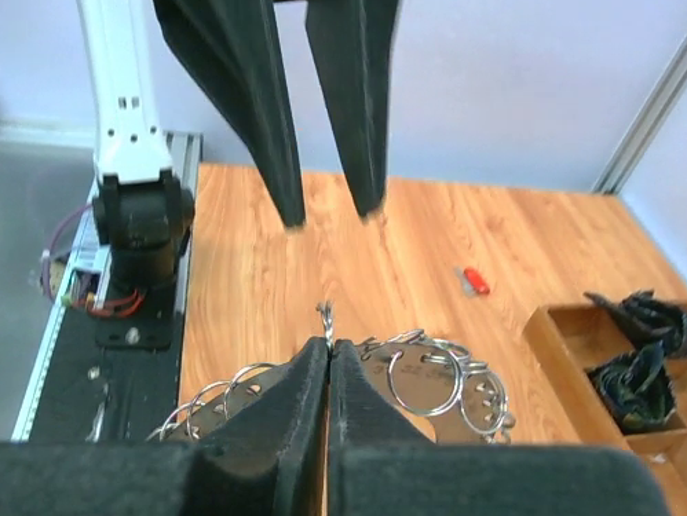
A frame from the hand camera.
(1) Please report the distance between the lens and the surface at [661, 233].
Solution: 86.3 centimetres
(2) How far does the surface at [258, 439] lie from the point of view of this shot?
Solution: 7.9 centimetres
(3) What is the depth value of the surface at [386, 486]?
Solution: 3.1 centimetres
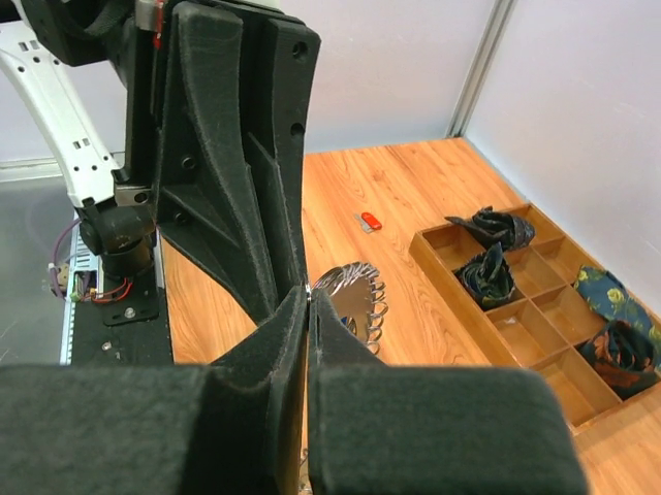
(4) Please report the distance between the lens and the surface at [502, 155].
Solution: 90.2 centimetres
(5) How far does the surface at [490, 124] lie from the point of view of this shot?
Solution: 92.1 centimetres
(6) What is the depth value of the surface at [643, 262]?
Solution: 65.1 centimetres
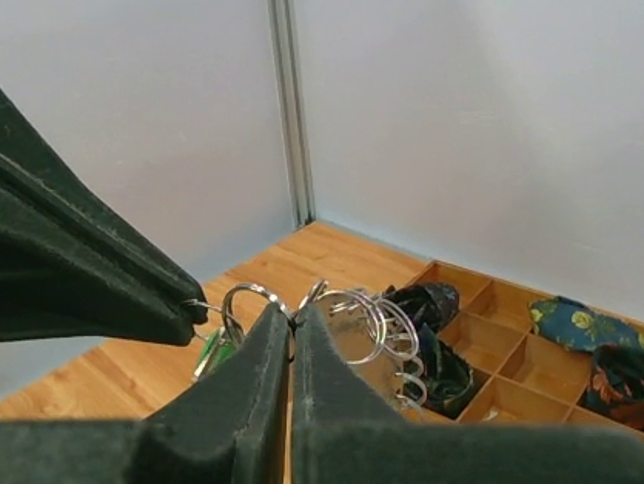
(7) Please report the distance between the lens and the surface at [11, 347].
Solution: 80.2 centimetres
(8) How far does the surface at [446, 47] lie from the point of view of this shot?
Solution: 79.5 centimetres
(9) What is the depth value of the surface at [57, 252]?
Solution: 14.1 centimetres
